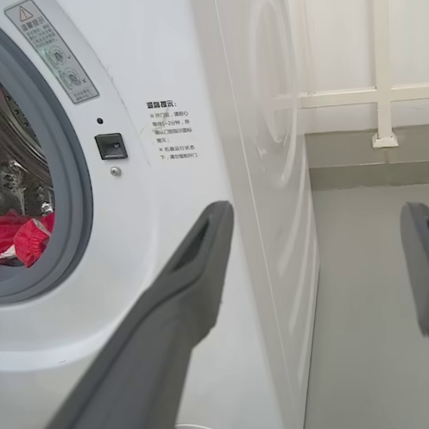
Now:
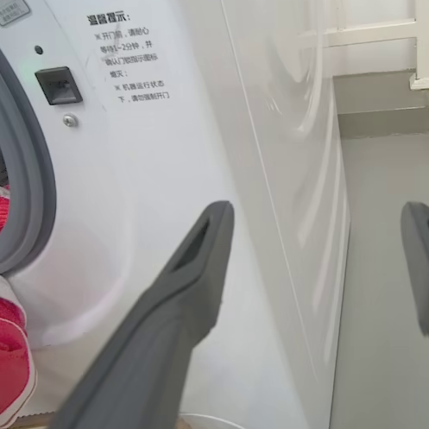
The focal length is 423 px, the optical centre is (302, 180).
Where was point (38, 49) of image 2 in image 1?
[99, 120]
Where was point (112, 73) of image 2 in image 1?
[158, 140]
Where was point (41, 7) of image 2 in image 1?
[109, 93]
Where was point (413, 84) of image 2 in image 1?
[375, 142]
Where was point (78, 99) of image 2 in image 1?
[124, 156]
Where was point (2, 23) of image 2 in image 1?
[75, 102]
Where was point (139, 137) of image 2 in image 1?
[171, 184]
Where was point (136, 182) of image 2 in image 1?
[164, 217]
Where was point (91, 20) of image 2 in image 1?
[149, 105]
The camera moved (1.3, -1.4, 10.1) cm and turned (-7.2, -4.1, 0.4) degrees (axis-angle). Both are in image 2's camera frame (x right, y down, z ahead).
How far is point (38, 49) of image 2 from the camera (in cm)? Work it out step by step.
In image 1: (99, 120)
Lens distortion: small
Without the rotation = (99, 120) rotated by (7.2, 4.1, -0.4) degrees = (130, 69)
Shift in x = 130 - 38 = 92 px
Pixels from centre = 130 - 302 = -172 px
Depth = (focal length * move right - pixels from centre * move ahead) / shift = (423 * 1.3 - (-172) * 10.1) / 92 = (549.9 - (-1737.2)) / 92 = 2287.1 / 92 = 24.9 cm
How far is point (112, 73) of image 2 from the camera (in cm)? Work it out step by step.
In image 1: (158, 140)
Lens distortion: small
Without the rotation = (158, 140) rotated by (7.2, 4.1, -0.4) degrees = (188, 88)
Shift in x = 188 - 112 = 76 px
Pixels from centre = 188 - 302 = -114 px
Depth = (focal length * move right - pixels from centre * move ahead) / shift = (423 * 1.3 - (-114) * 10.1) / 76 = (549.9 - (-1151.4)) / 76 = 1701.3 / 76 = 22.4 cm
